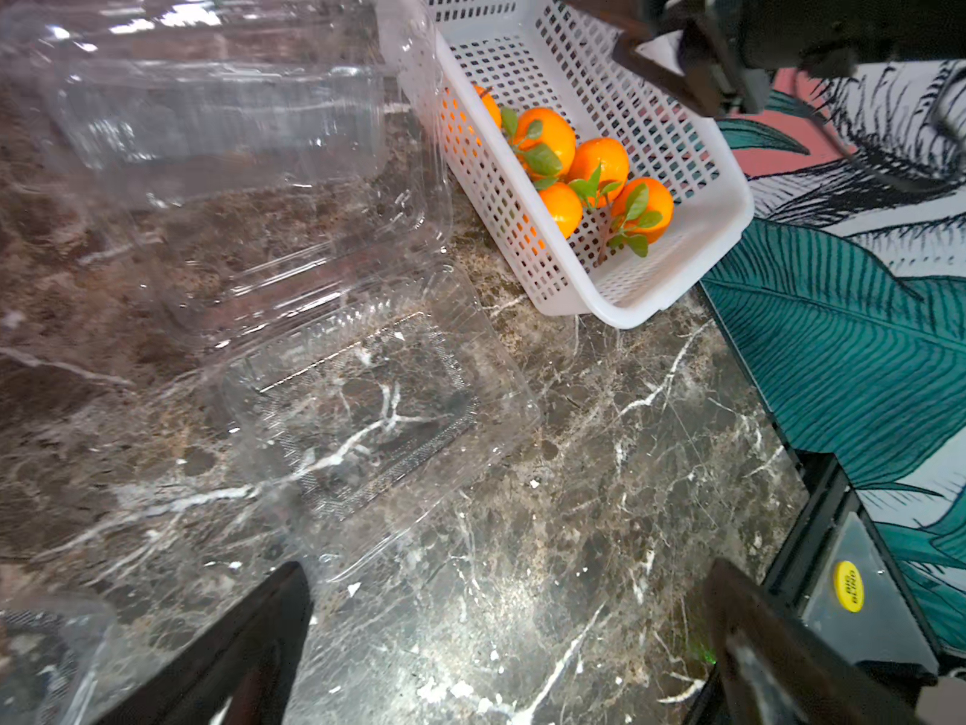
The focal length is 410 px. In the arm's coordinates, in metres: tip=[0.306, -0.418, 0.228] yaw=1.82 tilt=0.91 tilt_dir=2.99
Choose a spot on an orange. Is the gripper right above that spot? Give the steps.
Orange: at (559, 197)
Going straight down, the gripper lands at: (360, 534)
Gap right in the picture: about 0.121 m
Gap up in the picture: about 0.245 m
Picture right, in the arm's axes = (cos(yaw), sin(yaw)) = (cos(1.82), sin(1.82)) = (-0.247, 0.969)
Picture up, in the arm's axes = (-sin(yaw), cos(yaw)) = (-0.969, -0.247)
Move = gap right * picture right + gap up * picture up = 0.121 * (-0.247, 0.969) + 0.245 * (-0.969, -0.247) = (-0.267, 0.057) m
New position = tip + move = (0.306, -0.418) + (-0.267, 0.057) = (0.039, -0.361) m
Length of the move = sqrt((-0.267)^2 + 0.057^2) = 0.273 m
Lined up (within 0.02 m)? 0.273 >= 0.02, so no
